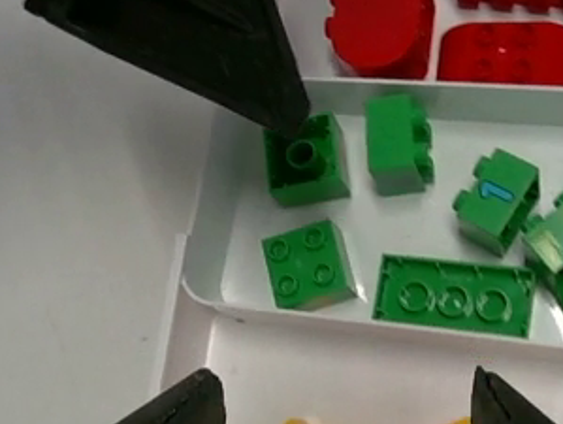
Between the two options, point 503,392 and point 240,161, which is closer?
point 503,392

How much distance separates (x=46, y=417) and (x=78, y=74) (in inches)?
7.04

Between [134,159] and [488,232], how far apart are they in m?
0.189

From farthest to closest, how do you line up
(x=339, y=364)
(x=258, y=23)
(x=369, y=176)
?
(x=369, y=176) > (x=339, y=364) > (x=258, y=23)

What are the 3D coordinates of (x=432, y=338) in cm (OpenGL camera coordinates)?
(5.9, -5.0, -28.4)

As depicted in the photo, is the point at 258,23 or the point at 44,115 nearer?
the point at 258,23

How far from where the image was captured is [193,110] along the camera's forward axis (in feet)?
1.259

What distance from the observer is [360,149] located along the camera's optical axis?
34.0 centimetres

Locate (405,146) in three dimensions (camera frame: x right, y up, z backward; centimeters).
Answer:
(5.0, 2.6, -30.0)

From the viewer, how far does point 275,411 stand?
31.6cm

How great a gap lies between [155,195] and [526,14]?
0.194 meters

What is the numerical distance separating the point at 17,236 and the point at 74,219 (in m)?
0.033

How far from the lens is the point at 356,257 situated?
0.325 meters

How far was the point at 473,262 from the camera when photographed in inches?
12.00

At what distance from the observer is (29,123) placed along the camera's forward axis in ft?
1.367

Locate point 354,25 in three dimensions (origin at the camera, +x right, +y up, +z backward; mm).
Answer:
(32, 79, -326)

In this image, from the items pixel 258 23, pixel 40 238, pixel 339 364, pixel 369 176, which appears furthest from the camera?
pixel 40 238

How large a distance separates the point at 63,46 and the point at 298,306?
21.2 centimetres

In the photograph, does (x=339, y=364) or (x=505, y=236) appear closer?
(x=505, y=236)

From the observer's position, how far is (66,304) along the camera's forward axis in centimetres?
37.4

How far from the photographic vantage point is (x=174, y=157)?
379 mm

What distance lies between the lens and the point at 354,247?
326mm

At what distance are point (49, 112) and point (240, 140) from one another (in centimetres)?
12.1
